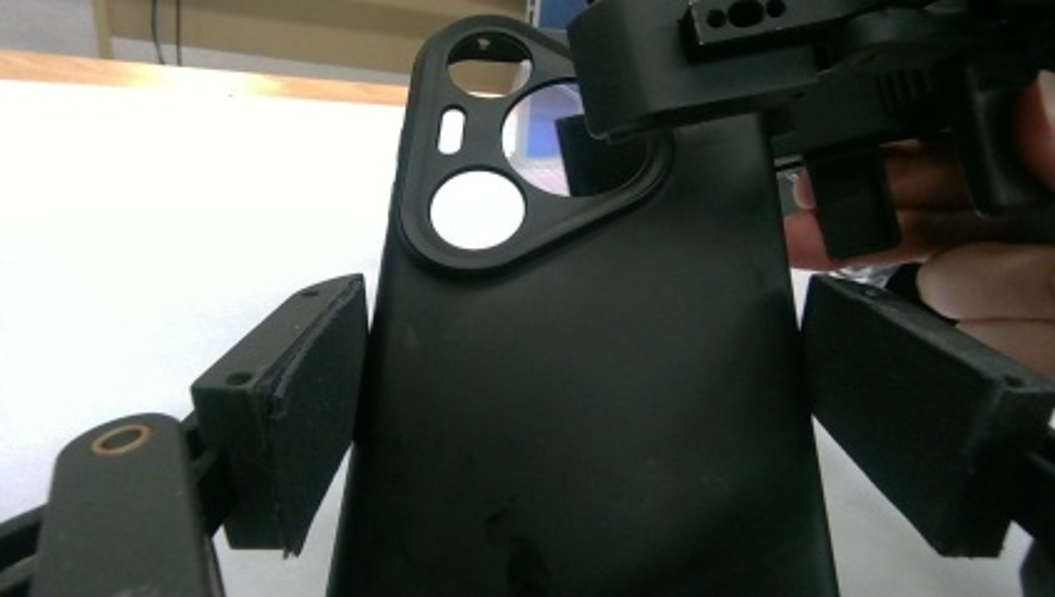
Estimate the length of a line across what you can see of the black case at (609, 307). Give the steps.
Physical size ~ 6.9 cm
Edges: (376, 307), (792, 307)
Apparent size = 792 - 376 = 416 px
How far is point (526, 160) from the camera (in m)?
0.410
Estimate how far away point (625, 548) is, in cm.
7.6
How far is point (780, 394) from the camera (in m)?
0.084
